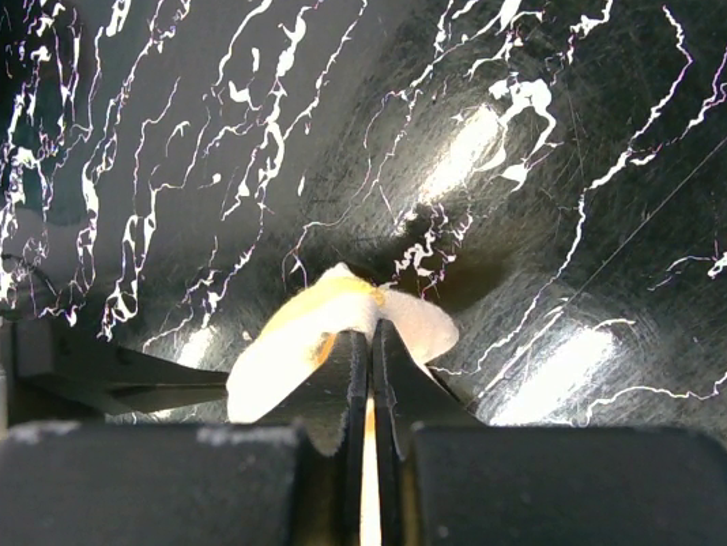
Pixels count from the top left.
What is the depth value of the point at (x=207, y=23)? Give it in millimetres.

Around 282 millimetres

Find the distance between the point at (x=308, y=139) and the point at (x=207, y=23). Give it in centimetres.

Around 9.0 centimetres

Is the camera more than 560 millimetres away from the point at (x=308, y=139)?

No

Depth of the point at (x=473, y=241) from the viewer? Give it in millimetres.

Around 225 millimetres

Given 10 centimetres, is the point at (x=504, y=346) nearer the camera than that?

No

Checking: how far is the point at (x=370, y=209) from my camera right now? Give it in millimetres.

Around 249 millimetres

